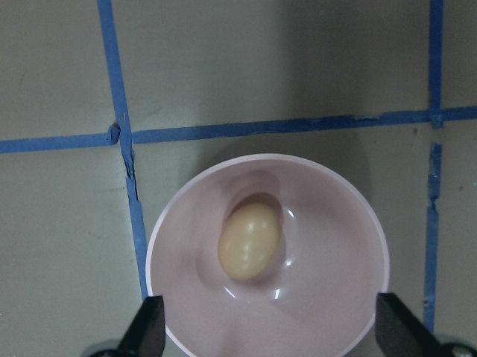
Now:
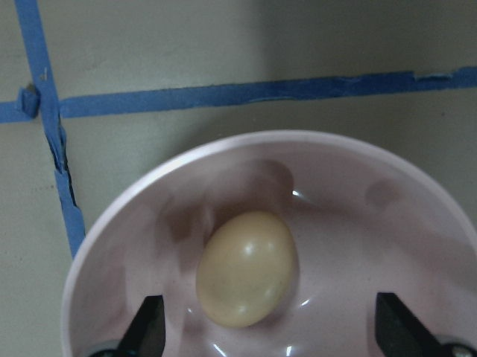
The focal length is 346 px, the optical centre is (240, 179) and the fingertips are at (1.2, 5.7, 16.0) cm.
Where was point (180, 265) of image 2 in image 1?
[207, 238]
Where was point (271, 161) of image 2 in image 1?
[265, 172]
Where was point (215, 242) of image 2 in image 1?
[230, 223]
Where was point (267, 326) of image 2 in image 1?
[263, 279]
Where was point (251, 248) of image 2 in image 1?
[252, 226]
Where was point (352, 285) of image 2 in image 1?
[314, 252]
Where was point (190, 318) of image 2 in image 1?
[213, 273]
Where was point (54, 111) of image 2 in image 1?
[128, 140]
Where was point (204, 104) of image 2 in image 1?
[222, 135]
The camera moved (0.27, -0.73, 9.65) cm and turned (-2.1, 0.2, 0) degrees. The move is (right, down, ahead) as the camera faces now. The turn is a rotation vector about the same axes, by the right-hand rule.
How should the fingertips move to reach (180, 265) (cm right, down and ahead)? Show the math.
Same point in image 1: (207, 238)
Lens distortion: small
With the camera's turn undone = (207, 238) rotated by (2.1, -0.2, 0) degrees = (206, 225)
Disparity in y = 225 - 265 = -40 px
Pixels from centre = 225 - 179 = 46 px
Depth = (focal length · move down - pixels from centre · move ahead) / disparity = (346 · (-0.73) - 46 · 9.65) / (-40) = (-252.58 - 443.9) / (-40) = -696.48 / (-40) = 17.4 cm
Right of the camera = (x - centre x) · depth / focal length = (180 - 240) · 17.4 / 346 = -3.0 cm
Down from the camera = (y - centre y) · depth / focal length = (265 - 179) · 17.4 / 346 = 4.3 cm
Offset = (right, down, depth) - fingertips = (-3.0, 4.3, 17.4) - (1.2, 5.7, 16.0) = (-4.2, -1.4, 1.4) cm
Is that point where the fingertips would close? maybe
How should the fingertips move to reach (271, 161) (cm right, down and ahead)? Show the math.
Same point in image 1: (265, 172)
Lens distortion: small
With the camera's turn undone = (265, 172) rotated by (2.1, -0.2, 0) degrees = (264, 159)
Disparity in x = 264 - 271 = -7 px, too small to triangulate
Depth by eye ≈ 15.2 cm
Right of the camera = (x - centre x) · depth / focal length = (271 - 240) · 15.2 / 346 = 1.4 cm
Down from the camera = (y - centre y) · depth / focal length = (161 - 179) · 15.2 / 346 = -0.8 cm
Offset = (right, down, depth) - fingertips = (1.4, -0.8, 15.2) - (1.2, 5.7, 16.0) = (0.2, -6.5, -0.8) cm
Is that point where the fingertips would close? no
